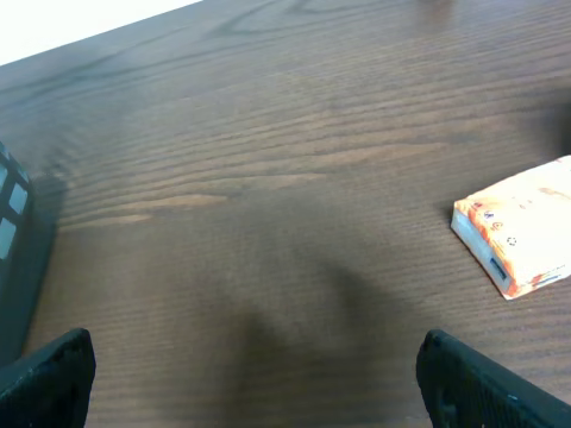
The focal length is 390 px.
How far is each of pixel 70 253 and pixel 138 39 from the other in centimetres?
30.7

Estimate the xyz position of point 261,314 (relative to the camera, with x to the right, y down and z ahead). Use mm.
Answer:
(-15, 60, 229)

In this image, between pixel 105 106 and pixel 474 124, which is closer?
pixel 474 124

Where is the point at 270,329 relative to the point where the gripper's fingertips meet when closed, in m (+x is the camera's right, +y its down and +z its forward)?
(0.000, 0.033, 0.127)

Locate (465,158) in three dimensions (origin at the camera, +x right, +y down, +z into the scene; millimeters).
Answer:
(119, -37, 268)

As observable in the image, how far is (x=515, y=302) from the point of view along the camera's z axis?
208 millimetres

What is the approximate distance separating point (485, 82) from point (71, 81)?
0.43 metres

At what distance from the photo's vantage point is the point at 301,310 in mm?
226

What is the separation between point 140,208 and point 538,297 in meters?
0.26

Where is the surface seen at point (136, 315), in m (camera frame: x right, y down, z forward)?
(-0.097, 0.066, 0.243)

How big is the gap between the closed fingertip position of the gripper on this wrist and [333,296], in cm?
13.8

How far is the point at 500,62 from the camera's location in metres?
0.32

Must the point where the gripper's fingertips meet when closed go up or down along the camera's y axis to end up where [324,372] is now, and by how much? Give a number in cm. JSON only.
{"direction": "down", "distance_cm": 4.9}

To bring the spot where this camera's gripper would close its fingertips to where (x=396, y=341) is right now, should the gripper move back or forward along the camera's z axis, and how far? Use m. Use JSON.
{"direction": "forward", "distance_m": 0.112}

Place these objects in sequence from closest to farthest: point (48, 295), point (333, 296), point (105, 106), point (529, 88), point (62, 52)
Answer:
point (333, 296) → point (48, 295) → point (529, 88) → point (105, 106) → point (62, 52)

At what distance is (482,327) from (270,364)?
0.364ft

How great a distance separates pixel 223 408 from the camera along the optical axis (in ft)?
0.66

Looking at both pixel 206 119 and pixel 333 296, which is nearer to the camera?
pixel 333 296

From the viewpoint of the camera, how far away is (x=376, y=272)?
0.23 meters

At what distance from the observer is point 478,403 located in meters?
0.07

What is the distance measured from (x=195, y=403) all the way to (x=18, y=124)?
1.259ft

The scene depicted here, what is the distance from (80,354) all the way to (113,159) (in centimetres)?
28.2

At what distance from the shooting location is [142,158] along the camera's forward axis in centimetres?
33.1

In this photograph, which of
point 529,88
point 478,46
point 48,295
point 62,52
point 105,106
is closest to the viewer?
point 48,295

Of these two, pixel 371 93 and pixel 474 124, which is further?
pixel 371 93

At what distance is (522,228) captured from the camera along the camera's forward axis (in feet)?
0.66

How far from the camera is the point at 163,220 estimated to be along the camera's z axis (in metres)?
0.28
